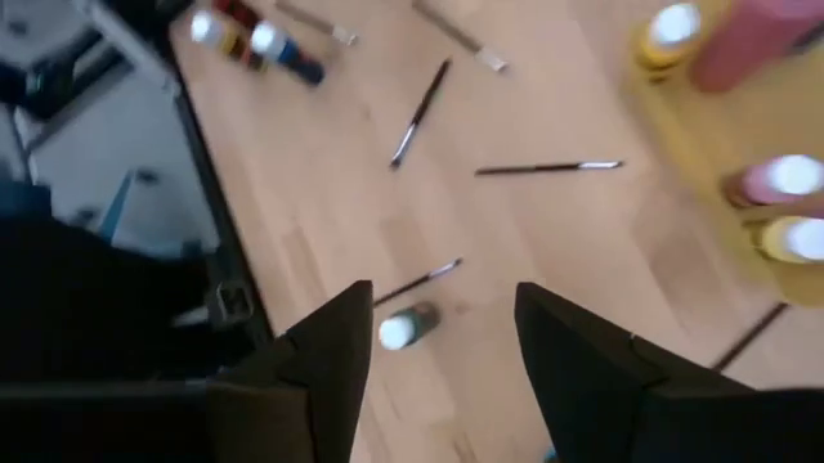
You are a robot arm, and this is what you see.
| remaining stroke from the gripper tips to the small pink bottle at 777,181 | 175 mm. |
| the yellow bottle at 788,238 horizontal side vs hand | Right. |
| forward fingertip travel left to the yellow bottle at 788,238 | 165 mm. |
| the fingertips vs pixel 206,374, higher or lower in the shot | Higher. |
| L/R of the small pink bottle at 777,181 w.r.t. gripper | Right. |
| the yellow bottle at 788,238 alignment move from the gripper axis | 245 mm right and 49 mm down. |
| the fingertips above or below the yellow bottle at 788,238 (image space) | Below. |
